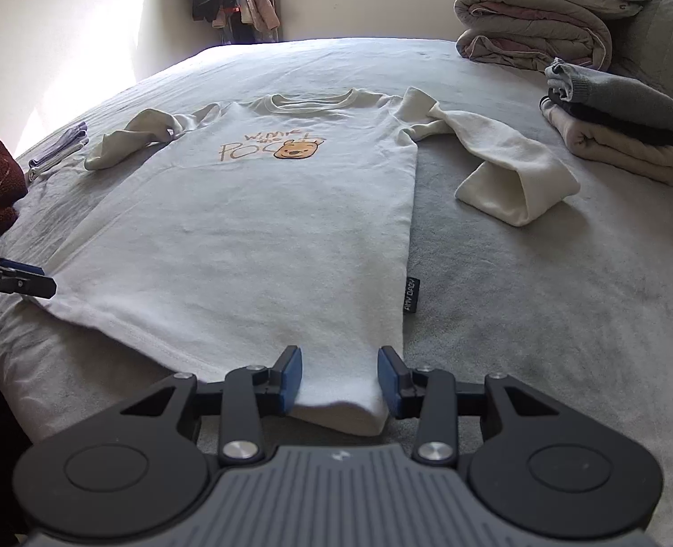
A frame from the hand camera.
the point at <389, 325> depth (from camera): 0.180 m.
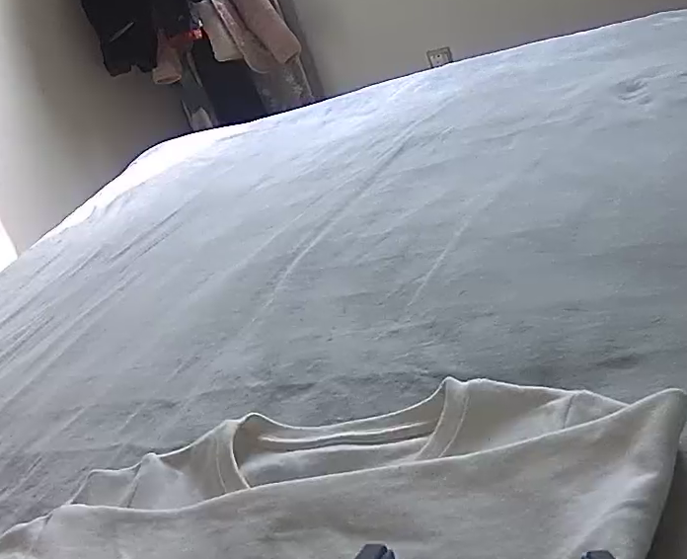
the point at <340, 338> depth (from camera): 0.534 m.
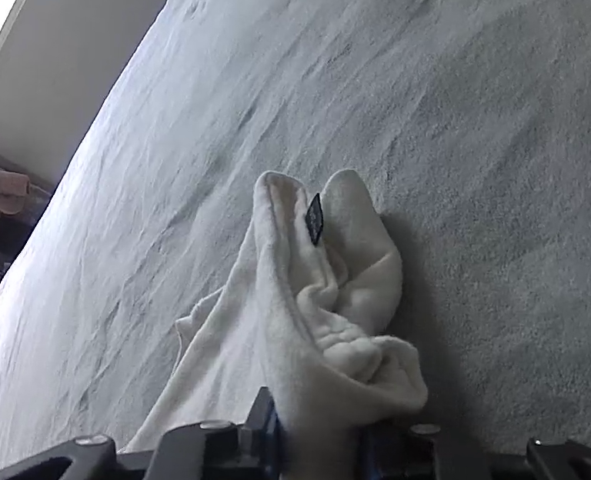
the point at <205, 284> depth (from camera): 0.342 m.
